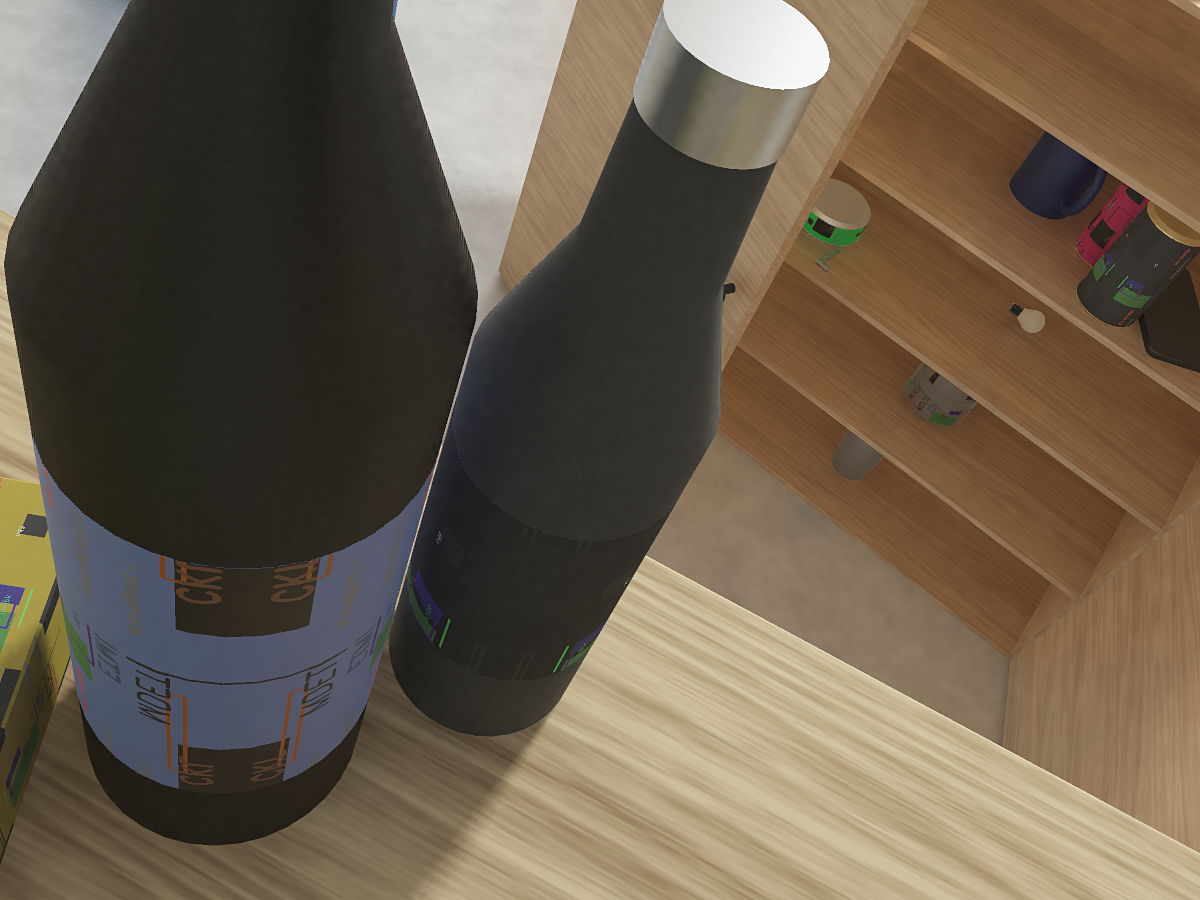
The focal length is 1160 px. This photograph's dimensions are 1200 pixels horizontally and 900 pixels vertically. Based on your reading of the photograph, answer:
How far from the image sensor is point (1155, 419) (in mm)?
1334

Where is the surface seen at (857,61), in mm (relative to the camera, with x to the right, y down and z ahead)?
(210, -317, 945)

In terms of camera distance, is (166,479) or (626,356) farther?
(626,356)

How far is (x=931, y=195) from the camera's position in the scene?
1.21 m

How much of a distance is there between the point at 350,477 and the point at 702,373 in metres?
0.09

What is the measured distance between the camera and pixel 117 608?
0.22 metres

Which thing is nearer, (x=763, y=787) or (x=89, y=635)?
(x=89, y=635)

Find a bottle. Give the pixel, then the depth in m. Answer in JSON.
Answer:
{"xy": [599, 377], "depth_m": 0.235}

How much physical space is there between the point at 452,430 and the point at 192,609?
0.270 feet

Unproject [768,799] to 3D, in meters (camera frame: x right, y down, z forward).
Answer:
(0.054, 0.111, 0.369)

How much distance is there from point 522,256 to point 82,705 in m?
1.30

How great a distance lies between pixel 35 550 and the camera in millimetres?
303

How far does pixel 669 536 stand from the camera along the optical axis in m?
1.43

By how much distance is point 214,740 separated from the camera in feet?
0.85

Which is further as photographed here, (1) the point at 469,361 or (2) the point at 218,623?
(1) the point at 469,361

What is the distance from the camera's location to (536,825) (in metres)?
0.34

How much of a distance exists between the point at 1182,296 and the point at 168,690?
1.22m

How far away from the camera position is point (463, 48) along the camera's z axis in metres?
1.90
